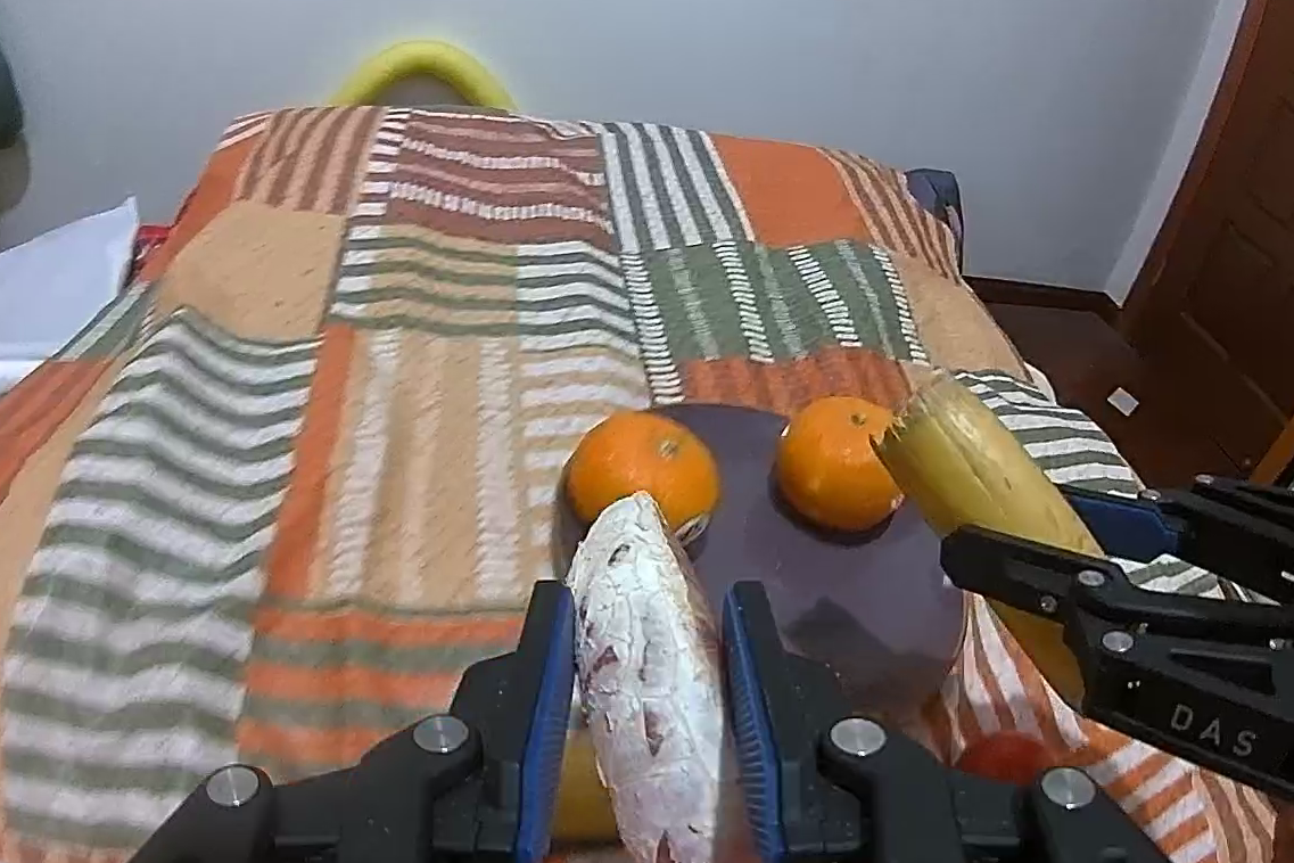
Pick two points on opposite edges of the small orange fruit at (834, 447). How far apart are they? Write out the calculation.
Actual span: about 6.6 cm
Edges: (828, 396), (844, 532)
Apparent span = sqrt((844 - 828)^2 + (532 - 396)^2) = 137 px
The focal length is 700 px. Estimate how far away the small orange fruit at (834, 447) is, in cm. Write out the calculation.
Distance = focal length * actual span / apparent span = 700 * 6.6 / 137 = 33.7 cm
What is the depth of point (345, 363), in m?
0.353
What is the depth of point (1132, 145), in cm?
159.5
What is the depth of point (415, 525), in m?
0.291
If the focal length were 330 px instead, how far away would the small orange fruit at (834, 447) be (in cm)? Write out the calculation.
Distance = focal length * actual span / apparent span = 330 * 6.6 / 137 = 15.9 cm
